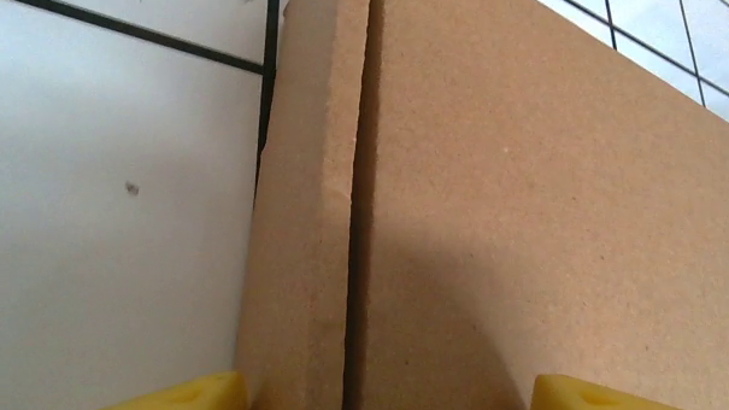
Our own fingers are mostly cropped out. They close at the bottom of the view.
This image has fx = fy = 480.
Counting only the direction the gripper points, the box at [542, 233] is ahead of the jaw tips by 3.7 centimetres.
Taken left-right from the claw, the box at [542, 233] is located 3.8 centimetres right.
